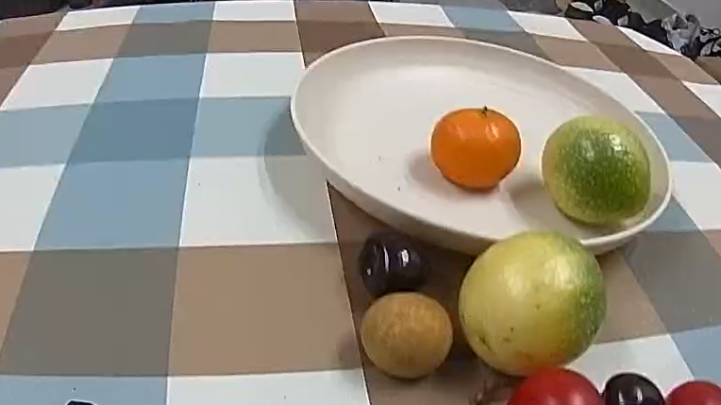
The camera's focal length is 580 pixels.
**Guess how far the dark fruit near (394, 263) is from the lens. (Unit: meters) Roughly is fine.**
0.24

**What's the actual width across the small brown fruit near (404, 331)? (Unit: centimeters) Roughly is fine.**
3

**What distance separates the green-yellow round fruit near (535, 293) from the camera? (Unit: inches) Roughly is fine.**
8

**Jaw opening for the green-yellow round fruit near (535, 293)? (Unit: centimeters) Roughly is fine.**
6

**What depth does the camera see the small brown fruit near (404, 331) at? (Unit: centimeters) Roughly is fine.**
21

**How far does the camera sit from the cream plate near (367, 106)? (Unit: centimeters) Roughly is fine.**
38

